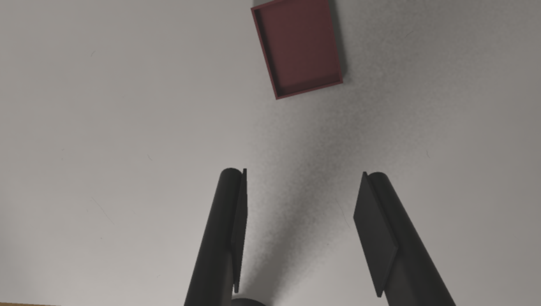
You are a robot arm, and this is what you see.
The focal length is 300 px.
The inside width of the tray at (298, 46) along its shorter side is 2.5 in.
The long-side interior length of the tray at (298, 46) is 3.3 in.
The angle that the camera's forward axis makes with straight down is 26°.
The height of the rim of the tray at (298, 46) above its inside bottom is 0.3 in.
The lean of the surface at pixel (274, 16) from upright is 90°.
